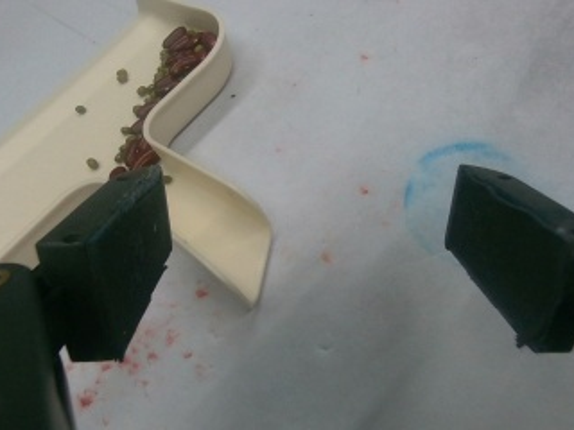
How far away from the viewer does pixel 237,74 sit? -> 19.3 cm
how much farther is pixel 27,51 compared to pixel 526,124 -> 11.9 cm
Please tell me the depth of pixel 551,389 as seen from the camera. -> 10.0 cm
Give the depth of pixel 130,149 relative to the camera. -> 17.8 cm
How far away does pixel 508,153 sit from the point where this was shot? -> 13.6 cm
Estimate the real-world distance between pixel 526,124 and pixel 237,74. -> 12.9 cm
